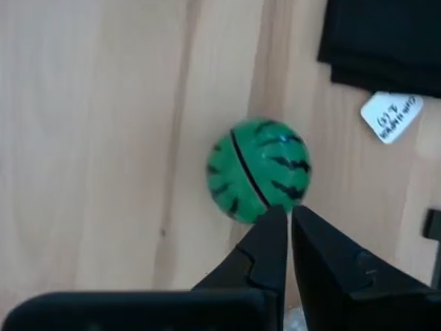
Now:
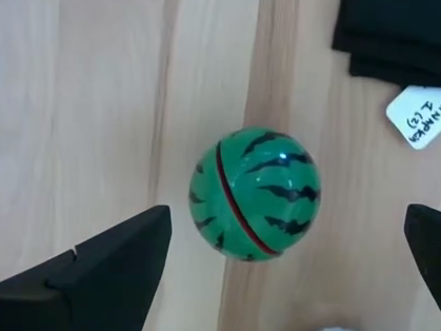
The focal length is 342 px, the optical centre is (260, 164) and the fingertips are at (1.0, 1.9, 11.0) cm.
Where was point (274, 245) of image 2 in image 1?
[278, 206]
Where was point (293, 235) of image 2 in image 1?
[292, 199]
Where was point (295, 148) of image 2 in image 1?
[291, 132]
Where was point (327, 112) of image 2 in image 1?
[314, 111]
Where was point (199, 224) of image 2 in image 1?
[215, 192]
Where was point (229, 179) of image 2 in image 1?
[243, 152]
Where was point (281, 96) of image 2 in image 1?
[277, 98]
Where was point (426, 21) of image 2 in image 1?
[389, 41]
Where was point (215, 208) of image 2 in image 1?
[230, 176]
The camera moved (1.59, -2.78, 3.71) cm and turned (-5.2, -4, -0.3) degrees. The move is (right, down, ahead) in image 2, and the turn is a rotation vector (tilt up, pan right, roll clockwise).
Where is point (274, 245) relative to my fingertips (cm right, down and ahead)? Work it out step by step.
Same point in image 1: (278, 206)
Lens distortion: small
Corrected for the turn = (278, 206) rotated by (5.2, 4, 0.3) degrees = (302, 175)
Disparity in y = 175 − 245 = -70 px
Pixels from centre = 175 − 164 = 11 px
Depth = (focal length × move down − pixels from centre × move ahead) ÷ disparity = (342 × (-2.78) − 11 × 3.71) ÷ (-70) = (-950.76 − 40.81) ÷ (-70) = -991.57 ÷ (-70) = 14.2 cm
Right of the camera = (x − centre x) × depth ÷ focal length = (274 − 260) × 14.2 ÷ 342 = 0.6 cm
Down from the camera = (y − centre y) × depth ÷ focal length = (245 − 164) × 14.2 ÷ 342 = 3.4 cm
Offset = (right, down, depth) − fingertips = (0.6, 3.4, 14.2) − (1.0, 1.9, 11.0) = (-0.4, 1.5, 3.2) cm
Would the fingertips close on that exact spot? no
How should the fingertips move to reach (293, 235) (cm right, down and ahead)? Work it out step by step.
Same point in image 1: (292, 199)
Lens distortion: small
Corrected for the turn = (292, 199) rotated by (5.2, 4, 0.3) degrees = (316, 168)
Disparity in y = 168 − 235 = -67 px
Pixels from centre = 168 − 164 = 4 px
Depth = (focal length × move down − pixels from centre × move ahead) ÷ disparity = (342 × (-2.78) − 4 × 3.71) ÷ (-67) = (-950.76 − 14.84) ÷ (-67) = -965.6 ÷ (-67) = 14.4 cm
Right of the camera = (x − centre x) × depth ÷ focal length = (293 − 260) × 14.4 ÷ 342 = 1.4 cm
Down from the camera = (y − centre y) × depth ÷ focal length = (235 − 164) × 14.4 ÷ 342 = 3.0 cm
Offset = (right, down, depth) − fingertips = (1.4, 3.0, 14.4) − (1.0, 1.9, 11.0) = (0.4, 1.1, 3.4) cm
Would the fingertips close on that exact spot? no
